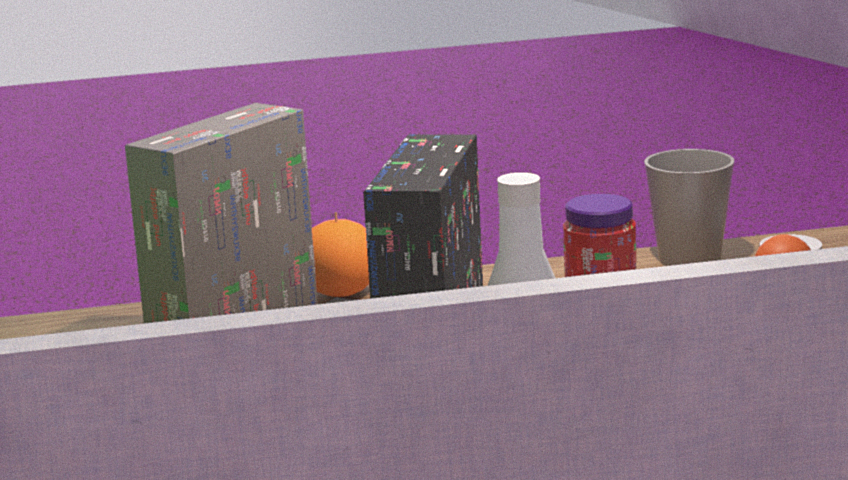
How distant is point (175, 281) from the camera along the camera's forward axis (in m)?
1.525

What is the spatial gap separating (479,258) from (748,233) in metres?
2.603

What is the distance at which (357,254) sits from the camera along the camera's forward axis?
171.0cm

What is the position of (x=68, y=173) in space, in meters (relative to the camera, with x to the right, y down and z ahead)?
(-0.942, -0.176, 4.735)

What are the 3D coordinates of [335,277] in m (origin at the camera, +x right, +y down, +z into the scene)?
(-0.085, 0.036, 1.709)

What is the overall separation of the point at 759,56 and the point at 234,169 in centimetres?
430.7

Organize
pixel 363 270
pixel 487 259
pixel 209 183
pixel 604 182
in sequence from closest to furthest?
pixel 209 183 → pixel 363 270 → pixel 487 259 → pixel 604 182

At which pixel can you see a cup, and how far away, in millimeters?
(689, 203), 1738 millimeters

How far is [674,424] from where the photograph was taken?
907 mm

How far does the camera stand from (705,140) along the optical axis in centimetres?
472.4

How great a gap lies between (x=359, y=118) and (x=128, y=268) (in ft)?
4.405

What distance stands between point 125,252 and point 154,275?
256.4 centimetres

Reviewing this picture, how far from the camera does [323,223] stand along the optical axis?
1736mm

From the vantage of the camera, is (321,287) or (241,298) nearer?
(241,298)

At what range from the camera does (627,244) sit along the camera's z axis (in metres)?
1.589

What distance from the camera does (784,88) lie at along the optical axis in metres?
5.224

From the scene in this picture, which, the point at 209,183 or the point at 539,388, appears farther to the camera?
the point at 209,183

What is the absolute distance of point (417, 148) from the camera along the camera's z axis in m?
1.398
